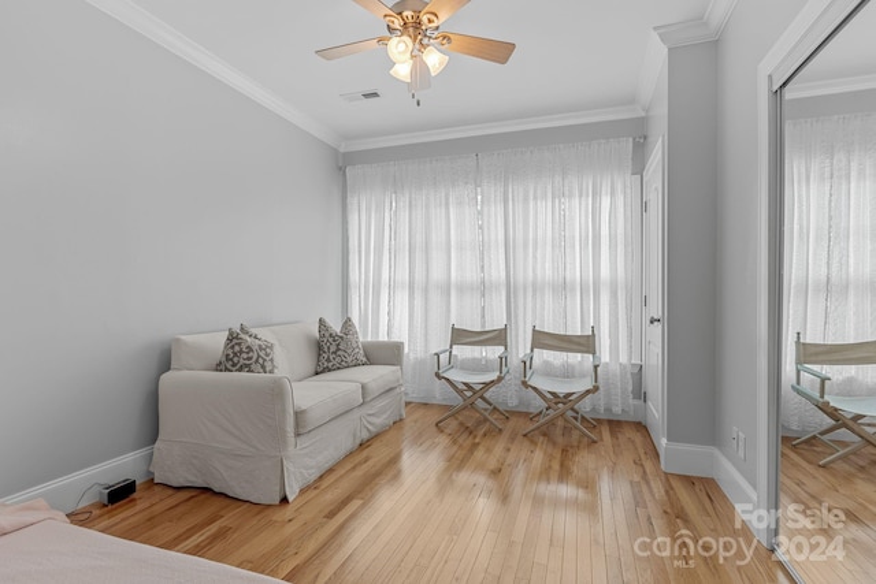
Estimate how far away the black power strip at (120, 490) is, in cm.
243.6
